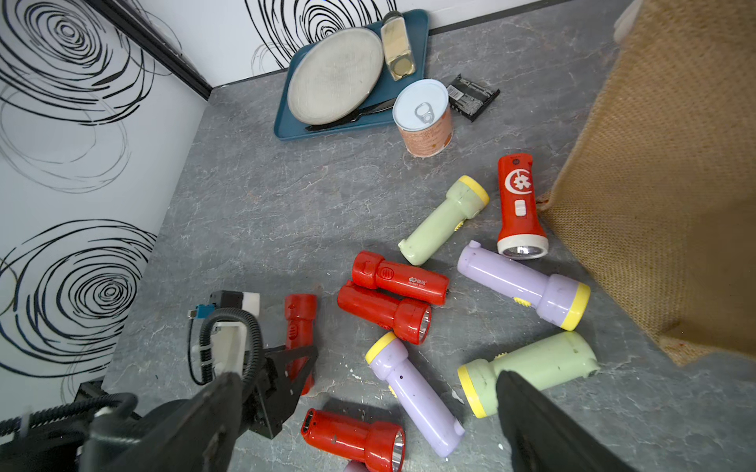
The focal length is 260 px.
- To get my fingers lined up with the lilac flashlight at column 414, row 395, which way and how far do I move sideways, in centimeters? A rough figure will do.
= 5 right
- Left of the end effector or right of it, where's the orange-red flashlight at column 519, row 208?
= right
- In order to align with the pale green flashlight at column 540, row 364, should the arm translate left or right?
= right
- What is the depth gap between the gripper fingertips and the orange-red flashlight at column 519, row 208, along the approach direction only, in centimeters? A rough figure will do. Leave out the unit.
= 21
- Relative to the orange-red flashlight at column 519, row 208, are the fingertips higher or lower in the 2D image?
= lower
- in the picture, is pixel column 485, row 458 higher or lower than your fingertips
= lower
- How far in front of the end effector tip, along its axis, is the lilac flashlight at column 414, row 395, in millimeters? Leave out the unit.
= 119
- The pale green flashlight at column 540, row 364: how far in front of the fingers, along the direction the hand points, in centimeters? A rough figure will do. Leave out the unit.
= 11
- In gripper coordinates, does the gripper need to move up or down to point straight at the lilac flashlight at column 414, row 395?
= down
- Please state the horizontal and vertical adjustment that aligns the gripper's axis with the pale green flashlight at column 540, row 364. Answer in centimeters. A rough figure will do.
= 16 right; 12 down
